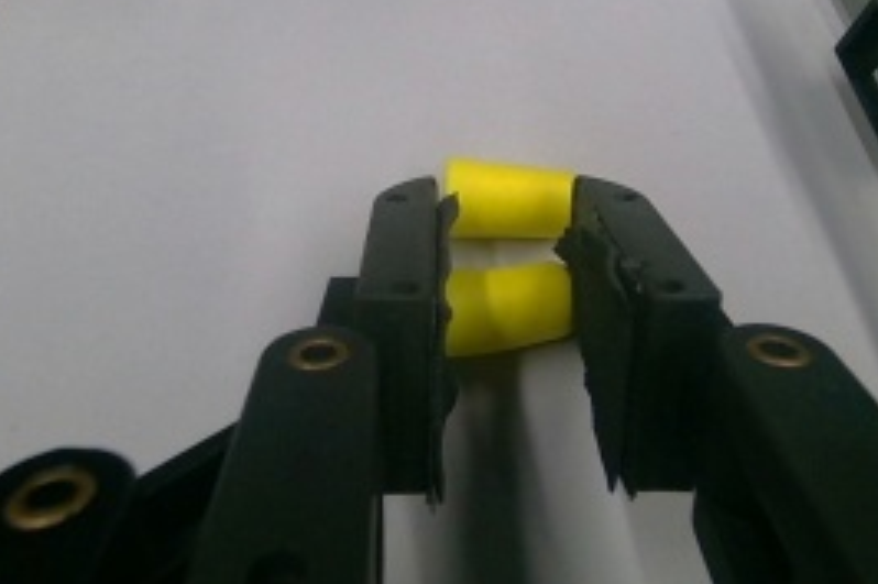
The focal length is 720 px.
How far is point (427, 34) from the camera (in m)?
0.144
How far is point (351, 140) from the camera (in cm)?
13.0
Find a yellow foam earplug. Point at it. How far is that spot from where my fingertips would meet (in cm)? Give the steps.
Where the fingertips would meet: at (500, 246), depth ~ 11.2 cm
Yellow foam earplug: at (509, 301), depth ~ 9.0 cm
Ahead = object depth - fingertip depth = 9.0 - 11.2 = -2.2 cm
Right of the fingertips ~ -0.1 cm
Down from the fingertips ~ 0.5 cm
Straight-line distance = sqrt(ahead**2 + right**2 + down**2) = sqrt((-2.2)**2 + (-0.1)**2 + 0.5**2) = 2.3 cm
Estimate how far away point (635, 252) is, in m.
0.078
